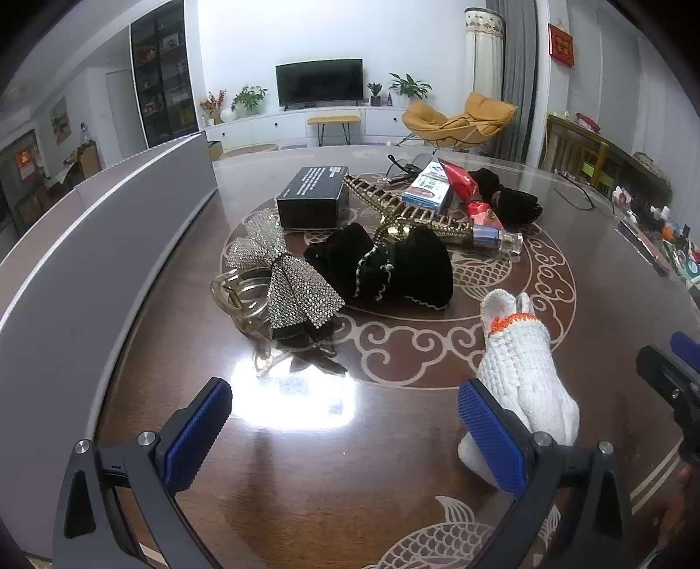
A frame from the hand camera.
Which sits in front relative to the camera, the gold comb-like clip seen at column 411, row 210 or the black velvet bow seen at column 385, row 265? The black velvet bow is nearer.
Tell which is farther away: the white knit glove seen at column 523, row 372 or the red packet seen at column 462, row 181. The red packet is farther.
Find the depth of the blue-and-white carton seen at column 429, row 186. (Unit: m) Roughly 0.274 metres.
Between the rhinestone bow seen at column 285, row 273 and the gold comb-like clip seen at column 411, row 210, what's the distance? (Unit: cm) The distance is about 11.4 centimetres.
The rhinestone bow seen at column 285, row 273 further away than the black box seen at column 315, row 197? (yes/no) No
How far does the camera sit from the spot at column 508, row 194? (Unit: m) Looks like 0.243 metres.
